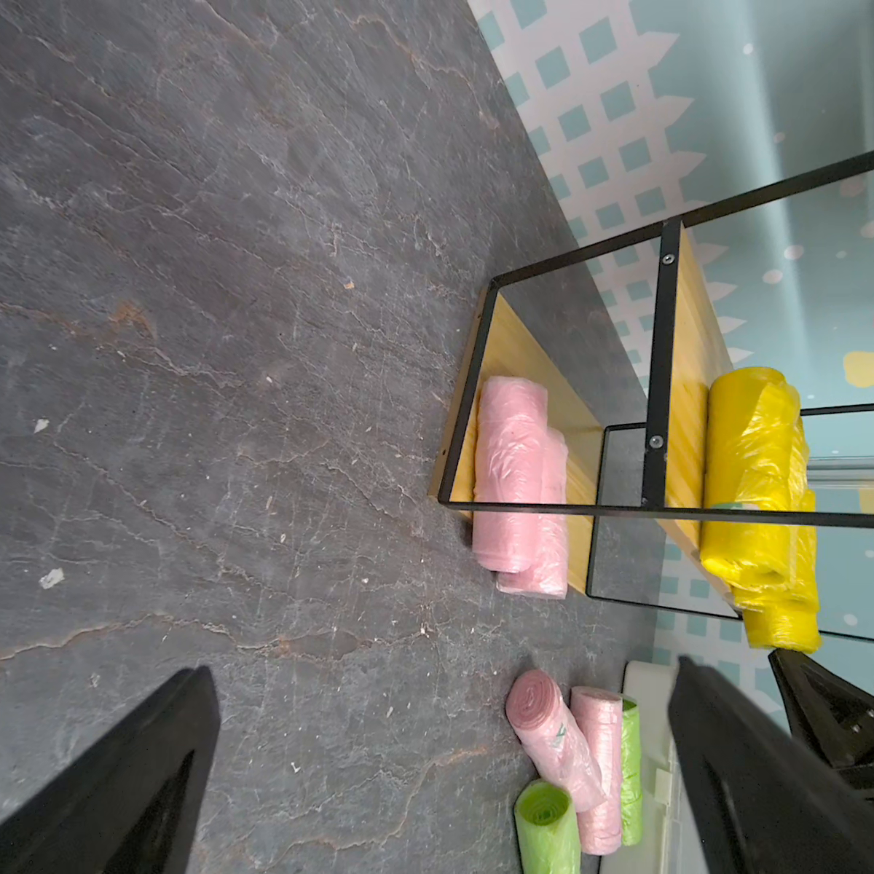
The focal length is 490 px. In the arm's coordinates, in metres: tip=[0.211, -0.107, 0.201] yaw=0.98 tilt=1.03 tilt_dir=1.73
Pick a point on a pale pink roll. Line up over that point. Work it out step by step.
Pale pink roll: pixel (554, 744)
Going straight down, the gripper lands at: (106, 594)
Offset right in the image ≈ 0.339 m
Offset up in the image ≈ -0.155 m
Image right, in the arm's axes = (cos(yaw), sin(yaw)) = (cos(0.98), sin(0.98)) = (0.557, 0.830)
Image up, in the arm's axes = (-sin(yaw), cos(yaw)) = (-0.830, 0.557)
Move = offset right × image right + offset up × image up = 0.339 × (0.557, 0.830) + (-0.155) × (-0.830, 0.557) = (0.317, 0.195) m
New position = tip + move = (0.211, -0.107) + (0.317, 0.195) = (0.528, 0.088) m
Distance to move = √(0.317² + 0.195²) = 0.372 m
Lined up to begin with (within 0.02 m)? 0.372 ≥ 0.02, so no
